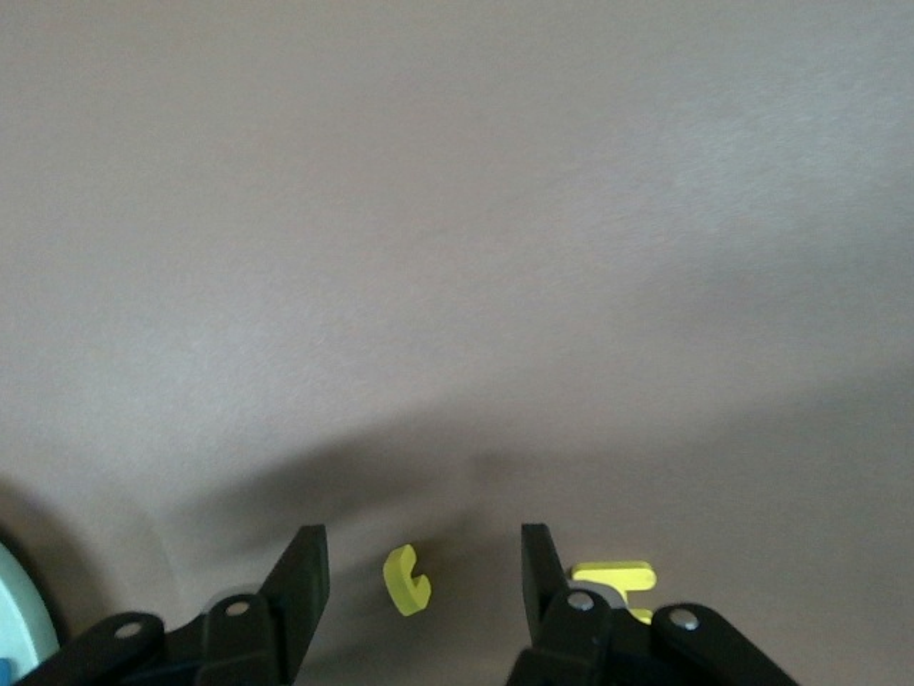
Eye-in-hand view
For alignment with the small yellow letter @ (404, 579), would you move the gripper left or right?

left

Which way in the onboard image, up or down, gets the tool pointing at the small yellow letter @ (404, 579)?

down

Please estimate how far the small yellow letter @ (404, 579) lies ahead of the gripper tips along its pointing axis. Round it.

5 centimetres

